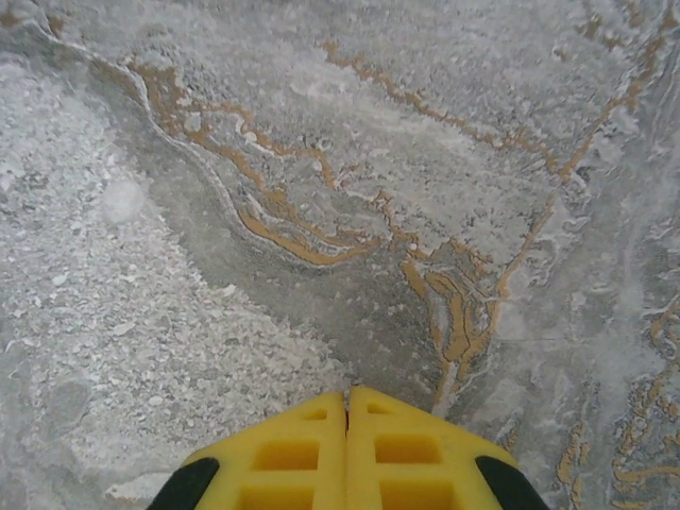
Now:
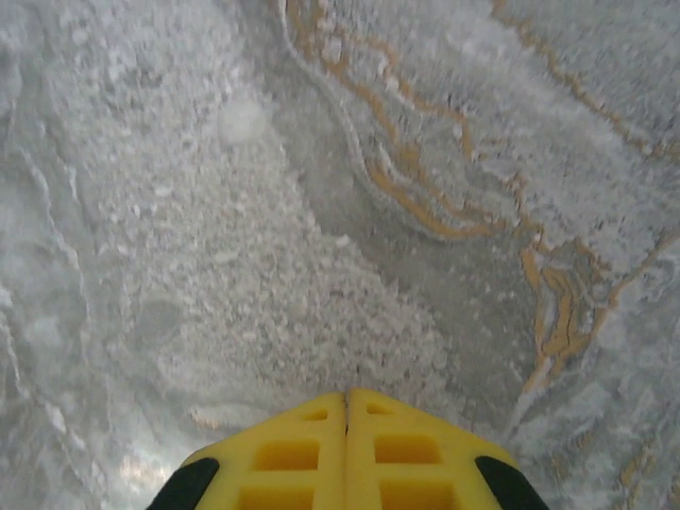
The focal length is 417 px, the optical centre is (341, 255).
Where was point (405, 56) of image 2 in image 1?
[258, 112]
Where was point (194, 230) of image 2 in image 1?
[92, 308]
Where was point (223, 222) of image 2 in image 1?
[117, 296]
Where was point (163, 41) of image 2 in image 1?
[45, 147]
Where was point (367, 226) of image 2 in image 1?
[249, 271]
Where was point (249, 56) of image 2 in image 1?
[121, 143]
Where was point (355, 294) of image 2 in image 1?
[250, 339]
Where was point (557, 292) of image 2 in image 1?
[445, 295]
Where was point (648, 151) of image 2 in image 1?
[499, 144]
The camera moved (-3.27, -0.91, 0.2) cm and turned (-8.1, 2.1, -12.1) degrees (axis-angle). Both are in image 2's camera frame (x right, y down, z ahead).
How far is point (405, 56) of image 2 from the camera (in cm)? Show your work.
Same point in image 1: (258, 112)
Lens distortion: small
Without the rotation = (258, 112) rotated by (8.1, -2.1, 12.1) degrees = (277, 24)
Disparity in x = 277 - 405 = -128 px
Pixels from centre = 277 - 341 = -64 px
Depth = (focal length * move right - pixels from centre * move ahead) / disparity = (417 * (-3.27) - (-64) * 0.2) / (-128) = (-1363.59 - (-12.8)) / (-128) = -1350.79 / (-128) = 10.6 cm
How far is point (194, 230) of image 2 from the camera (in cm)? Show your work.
Same point in image 1: (92, 308)
Lens distortion: small
Without the rotation = (92, 308) rotated by (8.1, -2.1, 12.1) degrees = (71, 194)
Disparity in x = 71 - 194 = -123 px
Pixels from centre = 71 - 341 = -270 px
Depth = (focal length * move right - pixels from centre * move ahead) / disparity = (417 * (-3.27) - (-270) * 0.2) / (-123) = (-1363.59 - (-54)) / (-123) = -1309.59 / (-123) = 10.6 cm
